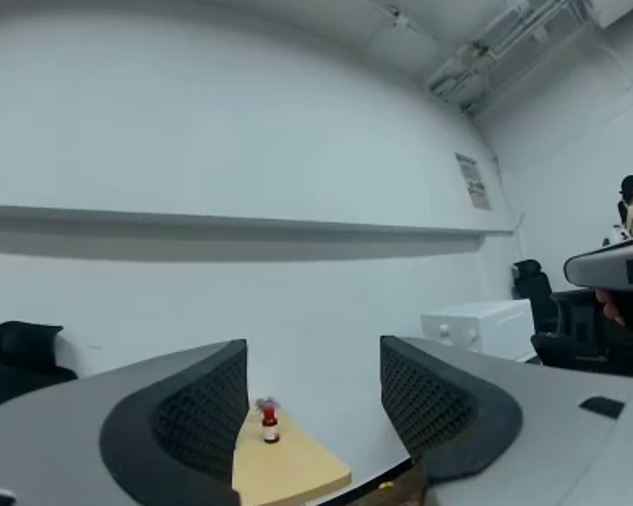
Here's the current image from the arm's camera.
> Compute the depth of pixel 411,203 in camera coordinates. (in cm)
148 centimetres
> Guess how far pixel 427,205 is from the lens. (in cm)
156 centimetres
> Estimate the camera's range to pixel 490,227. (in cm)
196 centimetres
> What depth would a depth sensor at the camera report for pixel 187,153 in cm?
92 centimetres
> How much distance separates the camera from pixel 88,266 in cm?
79 centimetres
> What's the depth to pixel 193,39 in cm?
104 centimetres
